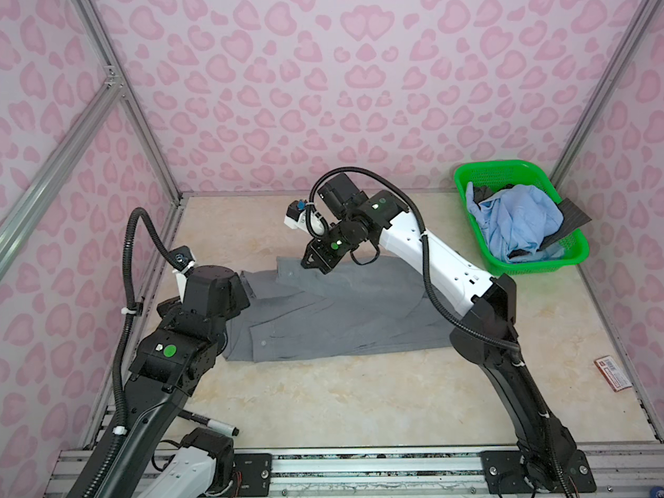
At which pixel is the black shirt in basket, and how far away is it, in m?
(573, 218), 1.009 m
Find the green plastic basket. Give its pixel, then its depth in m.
(491, 172), 1.184 m
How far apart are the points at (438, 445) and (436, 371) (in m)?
0.147
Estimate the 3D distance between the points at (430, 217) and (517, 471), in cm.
65.8
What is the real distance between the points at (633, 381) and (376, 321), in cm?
60.6
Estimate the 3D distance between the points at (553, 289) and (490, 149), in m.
0.427
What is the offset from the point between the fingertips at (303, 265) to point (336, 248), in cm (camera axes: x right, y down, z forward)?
7.3, -4.0, -9.4
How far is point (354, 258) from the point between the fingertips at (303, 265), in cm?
13.3
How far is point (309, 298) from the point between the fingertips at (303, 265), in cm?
18.0
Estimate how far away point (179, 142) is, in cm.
111.7
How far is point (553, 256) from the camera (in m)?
1.027
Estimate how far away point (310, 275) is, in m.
0.864
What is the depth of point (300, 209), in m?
0.767
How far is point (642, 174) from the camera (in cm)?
90.7
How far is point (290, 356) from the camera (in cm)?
88.6
